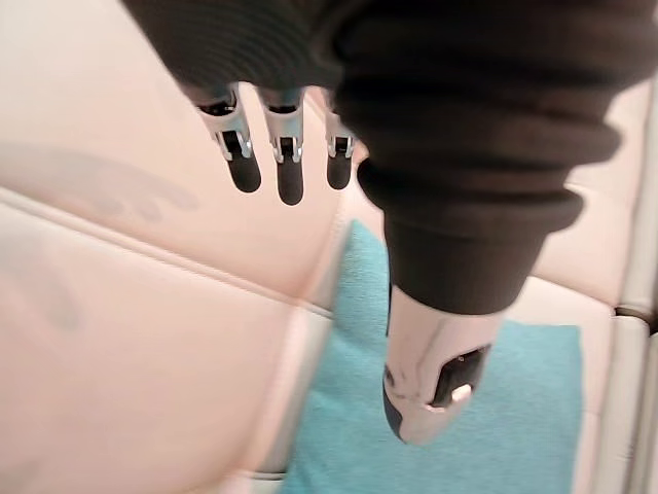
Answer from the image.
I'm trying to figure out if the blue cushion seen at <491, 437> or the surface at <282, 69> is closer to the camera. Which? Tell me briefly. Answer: The closer one is the surface at <282, 69>.
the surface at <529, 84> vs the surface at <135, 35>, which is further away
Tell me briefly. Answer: The surface at <135, 35>.
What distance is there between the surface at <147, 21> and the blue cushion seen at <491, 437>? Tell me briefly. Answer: Best guess: 0.444 metres.
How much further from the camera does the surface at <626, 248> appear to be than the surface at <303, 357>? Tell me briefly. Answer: Close to 0.212 metres.
